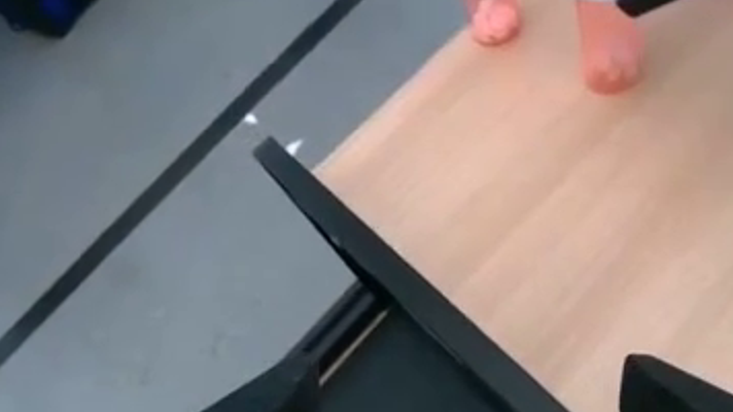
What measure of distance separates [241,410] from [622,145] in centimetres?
21.7

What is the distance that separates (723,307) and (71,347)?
1.661m

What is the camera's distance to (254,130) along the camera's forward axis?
5.682 feet

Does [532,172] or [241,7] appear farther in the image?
[241,7]

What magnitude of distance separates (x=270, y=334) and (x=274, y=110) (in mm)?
600

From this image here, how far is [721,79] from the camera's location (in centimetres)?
25.7

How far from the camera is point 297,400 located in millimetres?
88

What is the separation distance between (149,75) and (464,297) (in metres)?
1.900

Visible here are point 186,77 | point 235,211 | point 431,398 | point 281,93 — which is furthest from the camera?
point 186,77

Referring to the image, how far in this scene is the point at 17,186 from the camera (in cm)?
197.5

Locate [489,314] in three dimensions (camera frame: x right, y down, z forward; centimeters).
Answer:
(4.6, 4.0, 24.3)

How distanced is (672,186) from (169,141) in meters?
1.715

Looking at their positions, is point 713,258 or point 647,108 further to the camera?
point 647,108

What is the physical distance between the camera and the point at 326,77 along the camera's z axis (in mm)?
1729

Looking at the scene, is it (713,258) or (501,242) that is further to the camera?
(501,242)

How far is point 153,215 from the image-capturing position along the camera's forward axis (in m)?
1.725

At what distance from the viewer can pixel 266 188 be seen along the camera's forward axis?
1.627m

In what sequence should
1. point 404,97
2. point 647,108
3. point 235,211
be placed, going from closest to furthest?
point 647,108 → point 404,97 → point 235,211

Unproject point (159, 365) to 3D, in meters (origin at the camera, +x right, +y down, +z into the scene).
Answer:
(-0.463, 0.360, 1.502)

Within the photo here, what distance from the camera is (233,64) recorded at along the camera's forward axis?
1.878 metres

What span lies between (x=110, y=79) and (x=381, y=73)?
875mm

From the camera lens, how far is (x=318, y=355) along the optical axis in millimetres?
408

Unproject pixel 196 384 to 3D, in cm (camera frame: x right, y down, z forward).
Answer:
(-36.7, 38.7, 144.1)
